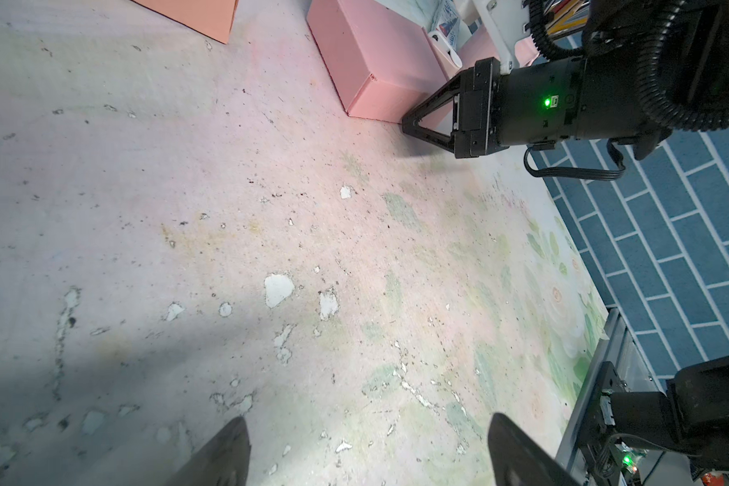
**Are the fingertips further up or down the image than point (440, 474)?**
up

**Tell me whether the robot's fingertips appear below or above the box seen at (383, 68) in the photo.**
below

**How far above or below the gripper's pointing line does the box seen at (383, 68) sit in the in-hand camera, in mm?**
126 millimeters up

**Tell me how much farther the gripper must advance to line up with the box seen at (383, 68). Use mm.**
244 millimeters

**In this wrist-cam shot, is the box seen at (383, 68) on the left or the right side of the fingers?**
right

